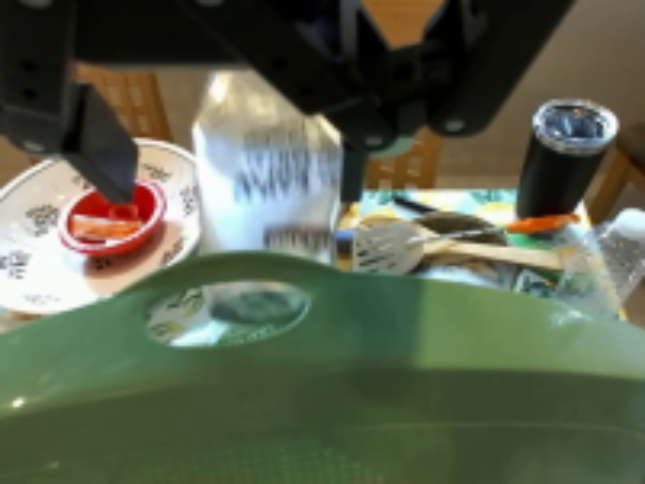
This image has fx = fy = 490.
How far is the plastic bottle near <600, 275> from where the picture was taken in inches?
19.8 inches
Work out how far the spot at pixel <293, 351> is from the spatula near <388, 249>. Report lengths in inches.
19.3 inches
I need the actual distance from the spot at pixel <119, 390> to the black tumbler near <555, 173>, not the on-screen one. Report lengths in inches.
23.7 inches
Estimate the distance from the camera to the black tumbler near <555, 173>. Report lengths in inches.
23.8 inches
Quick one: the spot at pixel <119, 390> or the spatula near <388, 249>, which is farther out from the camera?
the spatula near <388, 249>
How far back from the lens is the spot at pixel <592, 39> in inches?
54.3 inches
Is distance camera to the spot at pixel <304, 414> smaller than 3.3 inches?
no
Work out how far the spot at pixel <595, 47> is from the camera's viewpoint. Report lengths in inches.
55.0 inches
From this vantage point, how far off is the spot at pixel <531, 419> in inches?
5.3 inches
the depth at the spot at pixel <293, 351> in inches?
4.8 inches
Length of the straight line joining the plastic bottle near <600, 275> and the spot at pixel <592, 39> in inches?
46.0 inches
